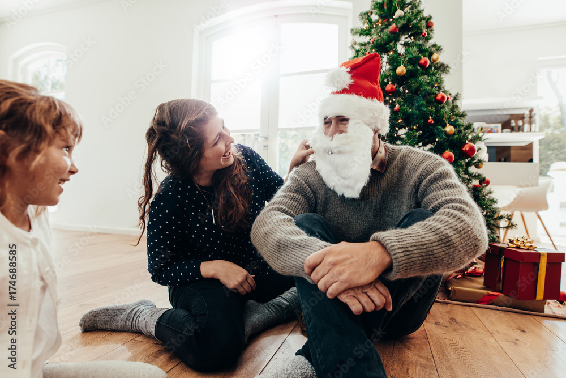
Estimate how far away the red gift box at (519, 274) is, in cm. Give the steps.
Edges: (484, 271), (561, 271)
Real size ≈ 32.8 cm
Size in pixels = 561 − 484 = 77 px
Focal length ≈ 310 px
Depth = focal length × real size / size in pixels = 310 × 32.8 / 77 = 132.1 cm
